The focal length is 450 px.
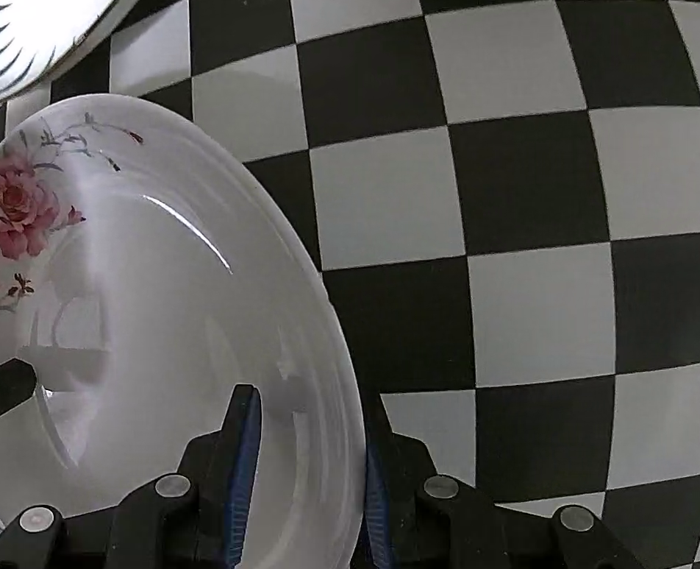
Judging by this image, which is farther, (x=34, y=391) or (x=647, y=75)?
(x=34, y=391)

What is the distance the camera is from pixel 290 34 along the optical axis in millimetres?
134

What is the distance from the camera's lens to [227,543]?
0.066 m

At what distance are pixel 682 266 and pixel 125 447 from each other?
0.204 metres

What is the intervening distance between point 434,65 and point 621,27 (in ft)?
0.210

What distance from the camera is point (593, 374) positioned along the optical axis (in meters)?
0.116

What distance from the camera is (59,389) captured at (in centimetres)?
16.2

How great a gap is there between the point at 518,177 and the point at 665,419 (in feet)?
0.283

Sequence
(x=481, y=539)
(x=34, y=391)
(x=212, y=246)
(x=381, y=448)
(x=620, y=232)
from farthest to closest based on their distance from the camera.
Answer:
(x=34, y=391)
(x=212, y=246)
(x=620, y=232)
(x=381, y=448)
(x=481, y=539)

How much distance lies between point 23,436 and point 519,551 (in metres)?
0.199

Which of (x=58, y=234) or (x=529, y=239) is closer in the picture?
(x=529, y=239)

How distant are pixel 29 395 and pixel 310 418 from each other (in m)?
0.125

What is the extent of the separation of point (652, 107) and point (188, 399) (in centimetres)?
17.8

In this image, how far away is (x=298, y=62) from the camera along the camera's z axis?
0.439 ft

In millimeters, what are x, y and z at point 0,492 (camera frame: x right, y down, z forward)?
(-151, 93, 139)

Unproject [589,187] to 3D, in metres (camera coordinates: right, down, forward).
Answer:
(0.068, -0.027, 0.113)

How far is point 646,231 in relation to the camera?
0.109 m

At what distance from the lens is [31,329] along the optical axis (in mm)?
161

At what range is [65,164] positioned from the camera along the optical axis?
5.23 inches

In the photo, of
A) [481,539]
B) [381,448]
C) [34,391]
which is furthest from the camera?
[34,391]

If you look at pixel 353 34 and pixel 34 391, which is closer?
pixel 353 34

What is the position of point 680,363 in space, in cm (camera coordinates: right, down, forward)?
(10.0, 2.3, 10.8)

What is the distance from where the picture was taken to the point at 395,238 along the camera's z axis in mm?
130
